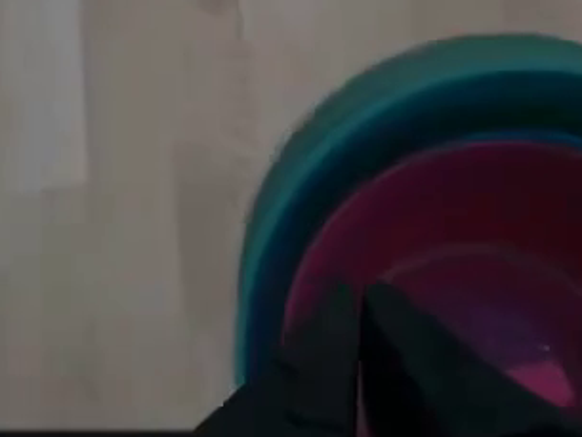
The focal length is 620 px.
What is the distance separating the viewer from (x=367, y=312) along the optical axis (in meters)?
0.091

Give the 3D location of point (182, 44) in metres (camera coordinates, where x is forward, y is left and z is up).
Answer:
(0.316, 0.056, 0.089)

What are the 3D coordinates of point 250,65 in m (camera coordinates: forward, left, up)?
(0.310, 0.020, 0.077)

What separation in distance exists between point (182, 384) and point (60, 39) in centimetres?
18.9

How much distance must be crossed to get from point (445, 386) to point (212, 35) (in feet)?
0.909

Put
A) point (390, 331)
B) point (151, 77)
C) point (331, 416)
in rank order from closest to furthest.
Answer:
point (331, 416) < point (390, 331) < point (151, 77)

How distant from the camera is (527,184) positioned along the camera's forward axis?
152 millimetres

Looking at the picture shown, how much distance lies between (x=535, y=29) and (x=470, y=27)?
31 mm

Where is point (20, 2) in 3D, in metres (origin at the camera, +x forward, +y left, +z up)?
(0.330, 0.146, 0.116)

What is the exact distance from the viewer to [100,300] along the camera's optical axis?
11.79 inches

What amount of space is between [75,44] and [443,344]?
11.68 inches

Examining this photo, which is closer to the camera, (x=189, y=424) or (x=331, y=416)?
(x=331, y=416)

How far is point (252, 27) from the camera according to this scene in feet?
1.029

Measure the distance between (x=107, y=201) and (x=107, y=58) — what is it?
0.076m

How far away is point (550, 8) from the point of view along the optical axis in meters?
0.300

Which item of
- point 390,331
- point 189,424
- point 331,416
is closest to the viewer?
point 331,416

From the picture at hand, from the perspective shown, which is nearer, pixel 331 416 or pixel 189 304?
pixel 331 416

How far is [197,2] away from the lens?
0.319 meters

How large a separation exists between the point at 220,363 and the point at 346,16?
18.0cm

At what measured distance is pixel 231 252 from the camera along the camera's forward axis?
29.6 cm

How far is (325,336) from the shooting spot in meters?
0.081

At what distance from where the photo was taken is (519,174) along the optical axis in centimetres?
15.2

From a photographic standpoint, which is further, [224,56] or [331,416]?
[224,56]
